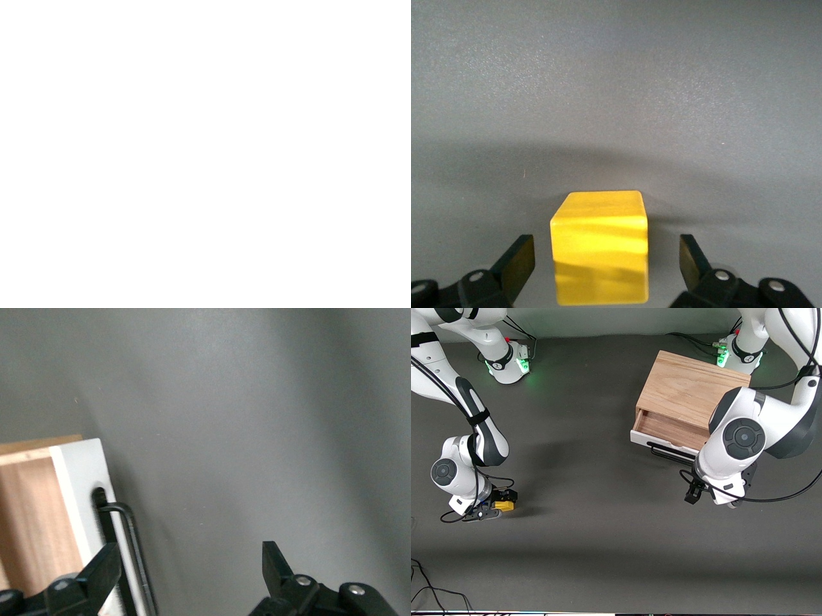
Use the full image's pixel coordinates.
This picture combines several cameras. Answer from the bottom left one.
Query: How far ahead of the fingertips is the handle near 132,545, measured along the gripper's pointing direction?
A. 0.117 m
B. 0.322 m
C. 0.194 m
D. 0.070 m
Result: A. 0.117 m
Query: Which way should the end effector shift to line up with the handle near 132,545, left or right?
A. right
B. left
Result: B. left
